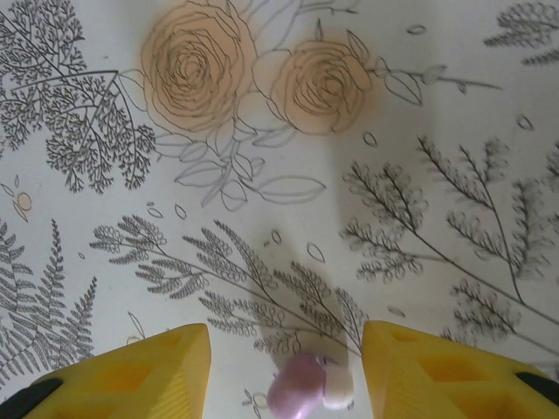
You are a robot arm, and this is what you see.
**Question:** Where do I need to move, side to side and up and down, to be pointing at the tiny lilac earbud?
**Answer:** 0.007 meters right, 0.016 meters down

